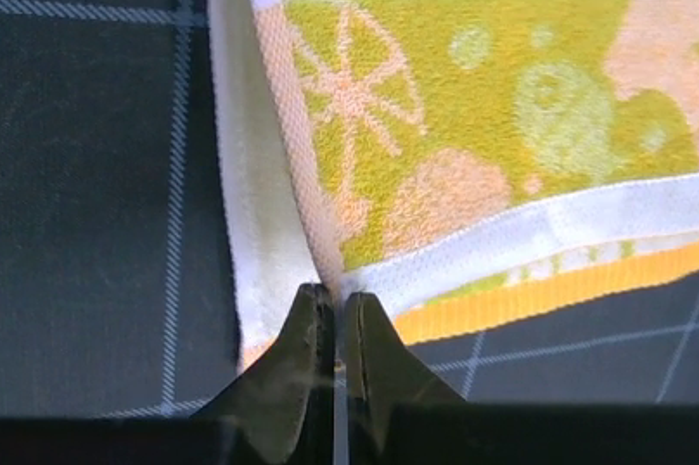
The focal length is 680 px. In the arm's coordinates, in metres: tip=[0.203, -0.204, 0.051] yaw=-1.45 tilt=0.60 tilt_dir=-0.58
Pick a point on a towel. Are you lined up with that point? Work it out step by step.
Towel: pixel (530, 14)
Going straight down, the gripper lands at: (287, 243)
Gap right in the picture ≈ 0.067 m
Gap up in the picture ≈ 0.055 m
Picture right, in the arm's axes = (cos(yaw), sin(yaw)) = (cos(-1.45), sin(-1.45)) = (0.121, -0.993)
Picture up, in the arm's axes = (-sin(yaw), cos(yaw)) = (0.993, 0.121)
Move = gap right · picture right + gap up · picture up = 0.067 · (0.121, -0.993) + 0.055 · (0.993, 0.121) = (0.063, -0.060) m
Goal = tip + move = (0.203, -0.204) + (0.063, -0.060) = (0.266, -0.264) m
Distance to move = √(0.063² + (-0.060)²) = 0.087 m
Lined up (within 0.02 m)? 0.087 ≥ 0.02, so no
